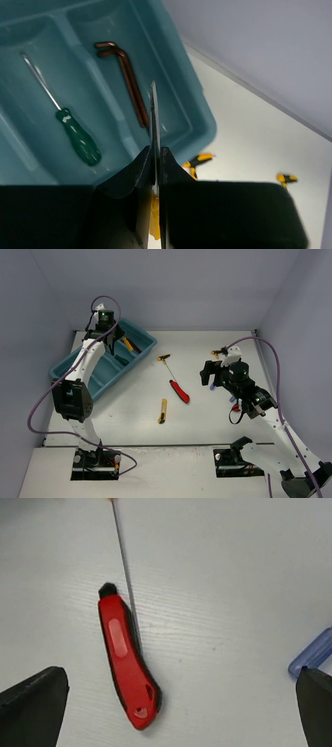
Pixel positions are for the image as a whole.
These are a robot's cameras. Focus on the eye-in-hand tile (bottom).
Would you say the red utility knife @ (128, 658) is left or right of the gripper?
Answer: Left.
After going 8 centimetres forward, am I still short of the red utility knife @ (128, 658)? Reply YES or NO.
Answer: YES.
